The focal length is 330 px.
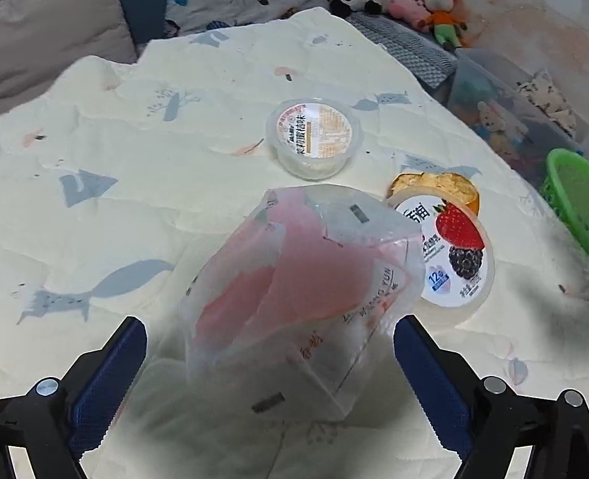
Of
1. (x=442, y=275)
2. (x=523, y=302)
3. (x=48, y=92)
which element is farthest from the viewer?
(x=48, y=92)

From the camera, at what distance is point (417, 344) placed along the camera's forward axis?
0.317 feet

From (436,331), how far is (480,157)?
0.679ft

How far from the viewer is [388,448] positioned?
0.135 m

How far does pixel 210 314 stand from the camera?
0.438 ft

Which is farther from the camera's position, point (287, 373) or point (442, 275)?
point (442, 275)

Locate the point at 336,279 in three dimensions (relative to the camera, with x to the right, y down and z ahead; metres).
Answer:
(0.018, 0.017, 0.135)

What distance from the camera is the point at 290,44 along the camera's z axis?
36.5cm

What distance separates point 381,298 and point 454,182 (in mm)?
127

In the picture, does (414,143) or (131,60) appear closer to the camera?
(414,143)

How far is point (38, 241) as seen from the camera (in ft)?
0.561

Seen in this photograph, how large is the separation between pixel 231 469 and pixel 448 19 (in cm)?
127.6

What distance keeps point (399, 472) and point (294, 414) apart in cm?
6.7

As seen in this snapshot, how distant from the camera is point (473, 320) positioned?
0.183 metres

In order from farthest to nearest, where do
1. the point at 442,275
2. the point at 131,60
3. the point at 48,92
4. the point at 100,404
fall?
the point at 131,60, the point at 48,92, the point at 442,275, the point at 100,404

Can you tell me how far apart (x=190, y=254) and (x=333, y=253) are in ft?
0.295

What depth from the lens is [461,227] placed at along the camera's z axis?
0.191 metres

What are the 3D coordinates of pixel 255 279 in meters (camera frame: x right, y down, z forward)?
(-0.016, 0.016, 0.132)

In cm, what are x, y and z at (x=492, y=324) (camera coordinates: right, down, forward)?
(13.3, 5.7, 18.3)

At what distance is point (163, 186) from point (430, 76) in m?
0.959

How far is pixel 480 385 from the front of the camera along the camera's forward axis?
71 millimetres

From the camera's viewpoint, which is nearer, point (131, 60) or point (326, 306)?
point (326, 306)

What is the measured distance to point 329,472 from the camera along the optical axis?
0.126m
